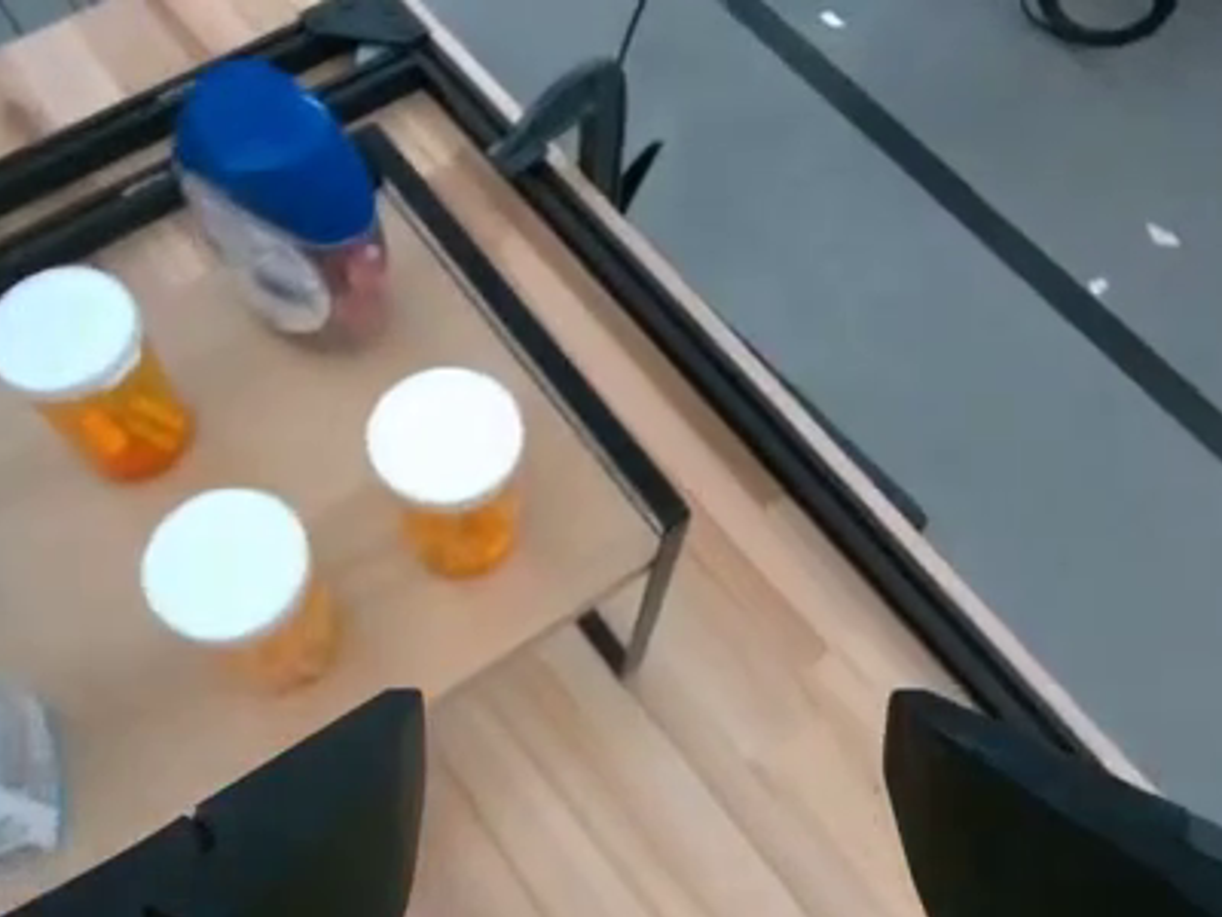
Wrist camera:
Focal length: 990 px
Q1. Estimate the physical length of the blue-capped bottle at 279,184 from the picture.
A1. 97 mm.

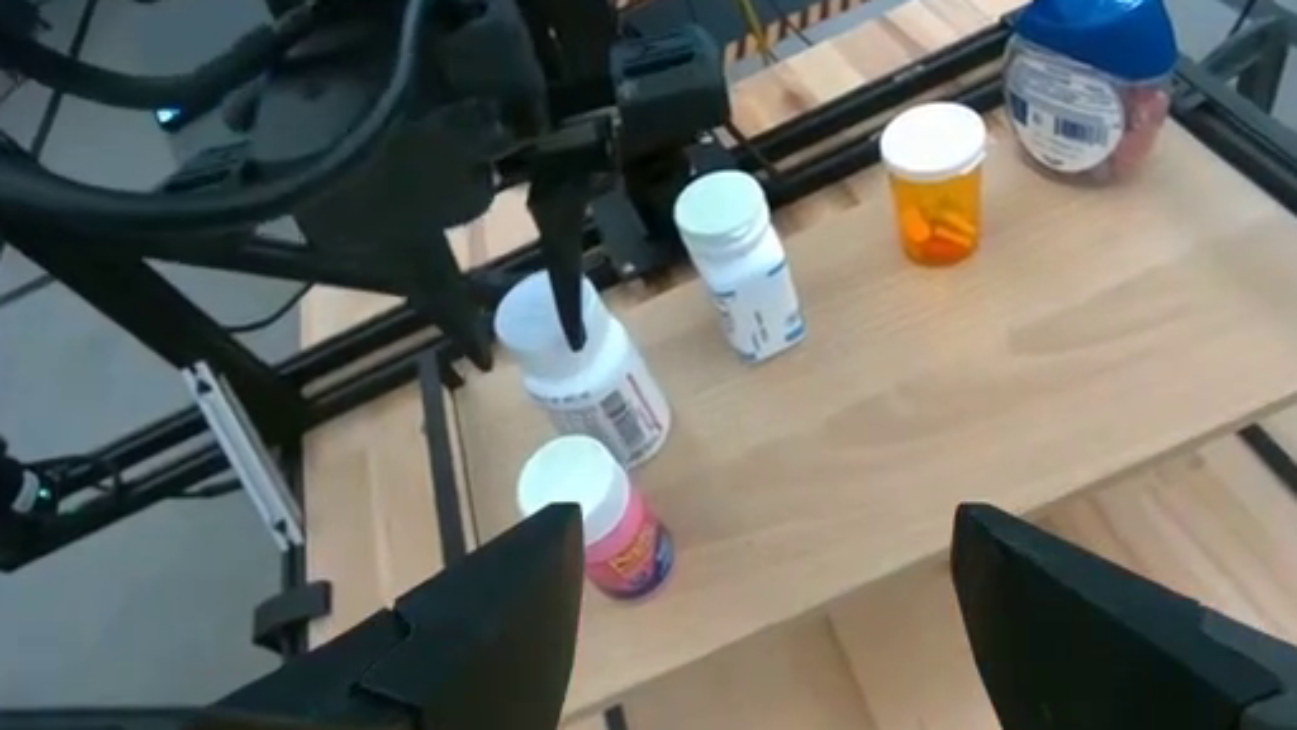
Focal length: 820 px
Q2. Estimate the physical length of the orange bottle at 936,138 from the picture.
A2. 74 mm.

